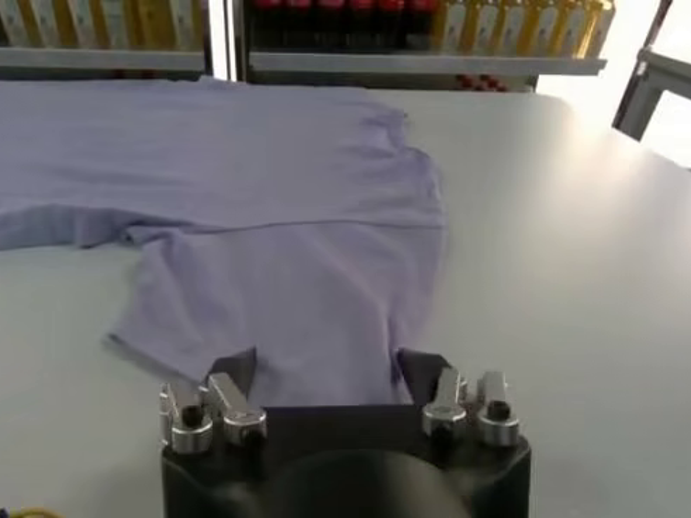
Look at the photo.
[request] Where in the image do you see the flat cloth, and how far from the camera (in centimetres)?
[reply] column 287, row 199, 33 cm
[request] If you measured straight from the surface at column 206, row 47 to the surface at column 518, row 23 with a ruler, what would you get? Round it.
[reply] 72 cm.
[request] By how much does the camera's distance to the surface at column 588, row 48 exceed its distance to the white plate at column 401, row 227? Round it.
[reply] No white plate in view, so I can't say.
